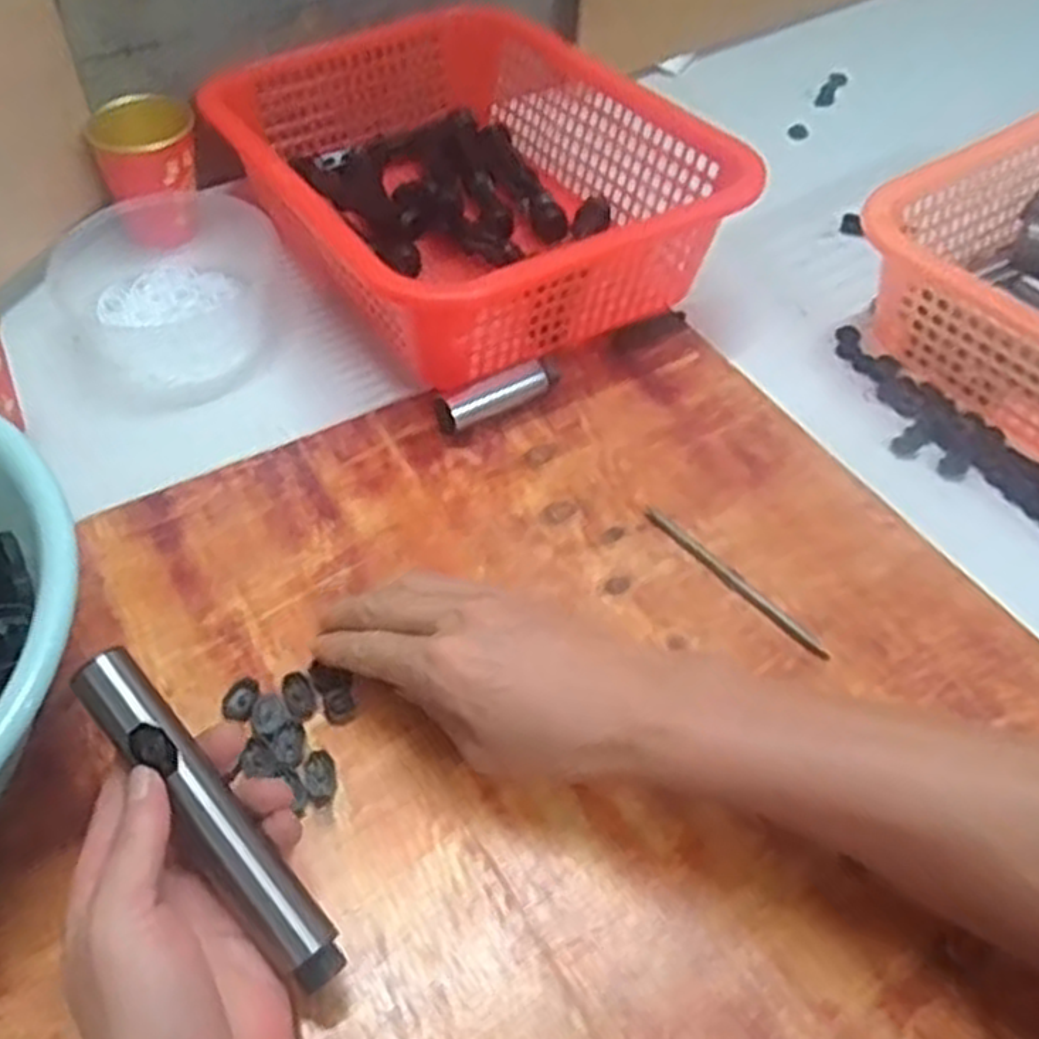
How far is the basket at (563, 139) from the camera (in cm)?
68.5
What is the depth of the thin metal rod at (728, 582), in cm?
51.5
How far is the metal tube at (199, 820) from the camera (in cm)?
39.2
